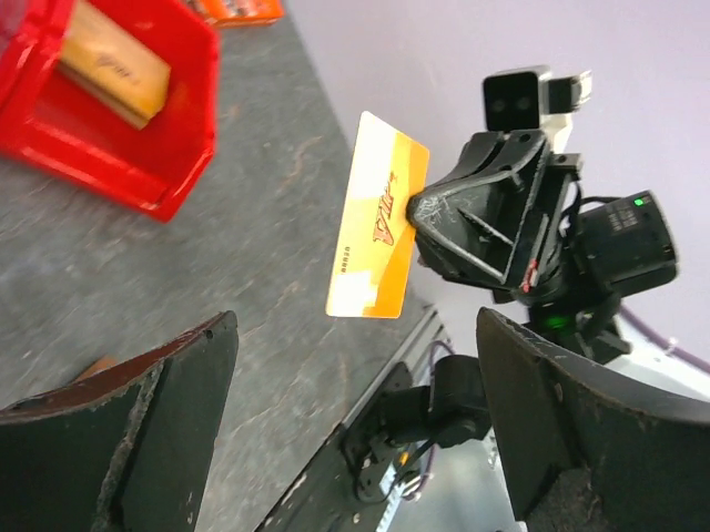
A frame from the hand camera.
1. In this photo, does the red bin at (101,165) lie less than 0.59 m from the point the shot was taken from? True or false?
true
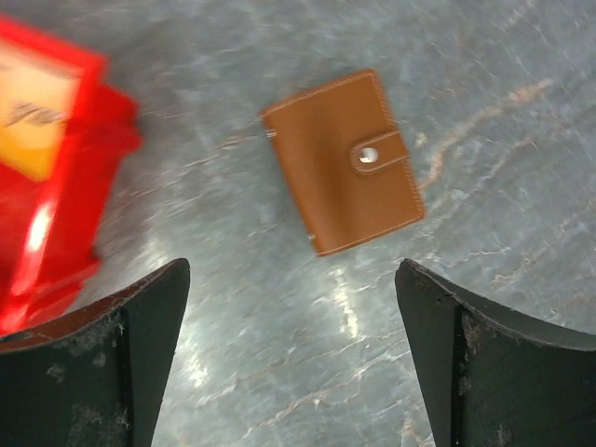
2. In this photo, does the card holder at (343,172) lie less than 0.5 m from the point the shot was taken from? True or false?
true
